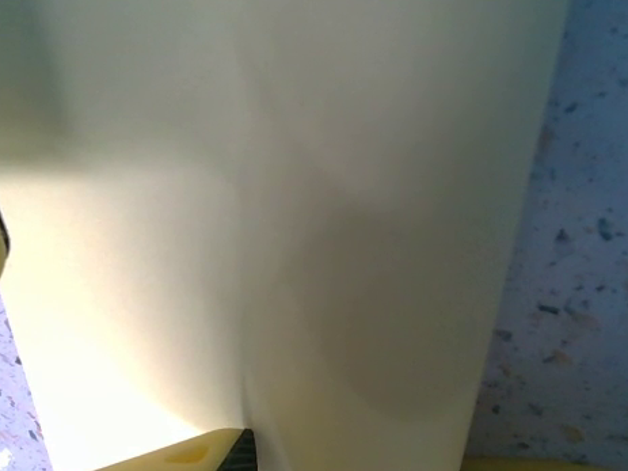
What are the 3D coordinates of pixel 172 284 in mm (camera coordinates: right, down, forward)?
(-21, 7, 81)

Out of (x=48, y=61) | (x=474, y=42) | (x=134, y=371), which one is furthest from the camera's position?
(x=134, y=371)

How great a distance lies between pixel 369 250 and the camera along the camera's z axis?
6.3 cm

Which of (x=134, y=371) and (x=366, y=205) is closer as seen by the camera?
(x=366, y=205)

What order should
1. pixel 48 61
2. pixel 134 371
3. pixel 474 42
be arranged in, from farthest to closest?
pixel 134 371
pixel 48 61
pixel 474 42

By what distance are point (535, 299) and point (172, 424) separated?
0.225ft

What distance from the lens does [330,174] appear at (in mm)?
62

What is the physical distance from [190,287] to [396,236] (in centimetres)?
3.4

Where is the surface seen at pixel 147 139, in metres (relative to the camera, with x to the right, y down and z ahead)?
(-0.022, -0.013, 0.072)

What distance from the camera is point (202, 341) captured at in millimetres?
84

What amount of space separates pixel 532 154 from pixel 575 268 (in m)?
0.016

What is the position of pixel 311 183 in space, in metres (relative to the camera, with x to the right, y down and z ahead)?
(0.000, -0.006, 0.063)

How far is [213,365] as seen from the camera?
0.086m

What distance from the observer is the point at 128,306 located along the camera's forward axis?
0.088 metres

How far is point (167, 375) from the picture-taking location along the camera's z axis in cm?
9.2

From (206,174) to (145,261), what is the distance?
0.066 ft

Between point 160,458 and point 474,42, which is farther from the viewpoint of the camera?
point 160,458

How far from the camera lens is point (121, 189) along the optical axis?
7.7cm

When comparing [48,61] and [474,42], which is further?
[48,61]

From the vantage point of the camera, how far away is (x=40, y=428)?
0.119m

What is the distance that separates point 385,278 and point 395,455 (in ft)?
0.086

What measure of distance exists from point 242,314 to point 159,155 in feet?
0.081

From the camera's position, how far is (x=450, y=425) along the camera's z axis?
0.068m
